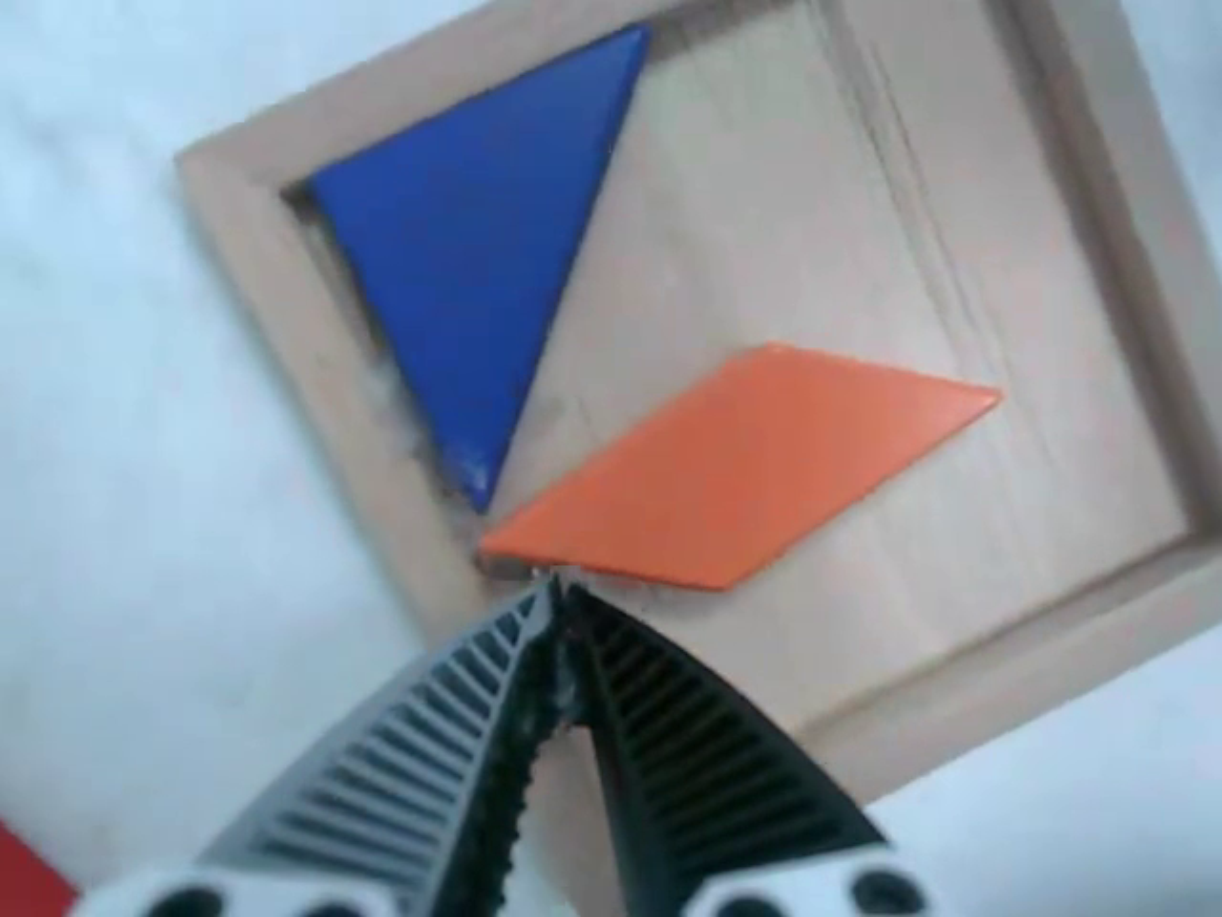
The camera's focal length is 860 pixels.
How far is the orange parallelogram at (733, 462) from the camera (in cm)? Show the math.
Real size ≈ 3.0 cm
Edges: (684, 390), (792, 547)
Apparent size = sqrt((792 - 684)^2 + (547 - 390)^2) = 191 px
Distance from the camera = focal length * real size / apparent size = 860 * 3.0 / 191 = 13.5 cm
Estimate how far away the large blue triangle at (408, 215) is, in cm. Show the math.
Real size ≈ 3.9 cm
Edges: (311, 182), (567, 271)
Apparent size = sqrt((567 - 311)^2 + (271 - 182)^2) = 271 px
Distance from the camera = focal length * real size / apparent size = 860 * 3.9 / 271 = 12.4 cm
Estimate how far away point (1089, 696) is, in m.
0.135
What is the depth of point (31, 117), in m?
0.126
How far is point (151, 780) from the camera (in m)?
0.136
